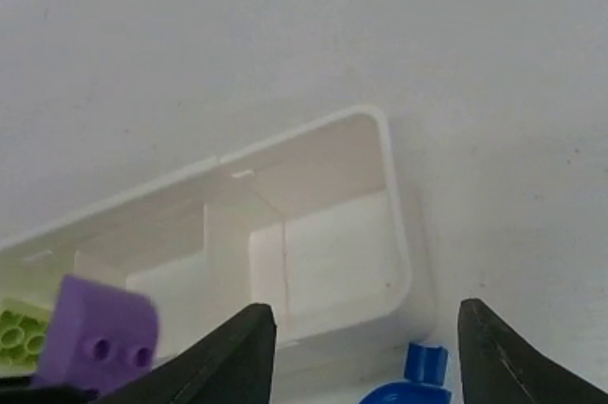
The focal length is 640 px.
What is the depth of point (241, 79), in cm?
40.9
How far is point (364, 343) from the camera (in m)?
0.28
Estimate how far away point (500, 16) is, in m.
0.35
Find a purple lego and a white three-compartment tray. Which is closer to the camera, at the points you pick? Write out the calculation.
Purple lego: pixel (102, 332), depth ≈ 20.8 cm
White three-compartment tray: pixel (299, 223), depth ≈ 34.4 cm
Depths: 20.8 < 34.4
Closer: purple lego
